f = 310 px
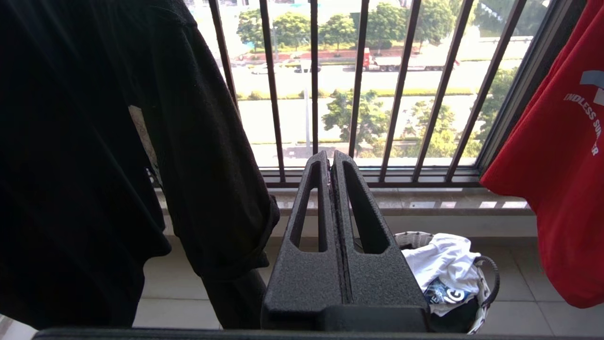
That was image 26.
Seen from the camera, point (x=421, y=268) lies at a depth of 76.1 centimeters.
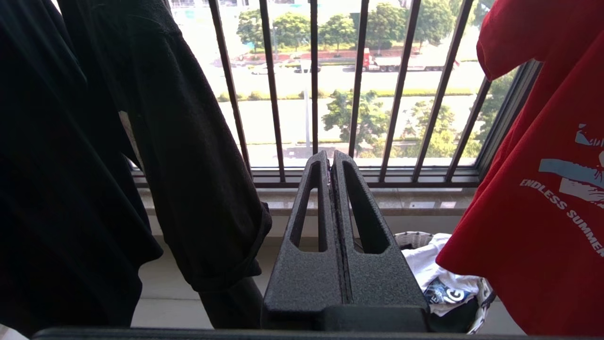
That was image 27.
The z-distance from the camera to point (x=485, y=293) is 71.0 centimeters.
